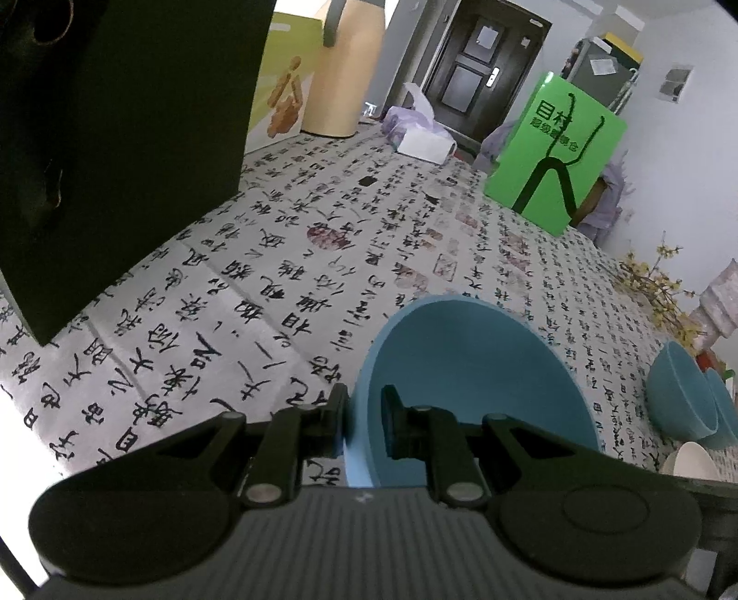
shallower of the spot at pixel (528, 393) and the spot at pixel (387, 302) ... the spot at pixel (528, 393)
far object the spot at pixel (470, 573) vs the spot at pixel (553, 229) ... the spot at pixel (553, 229)
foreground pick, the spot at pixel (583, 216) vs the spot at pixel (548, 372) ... the spot at pixel (548, 372)
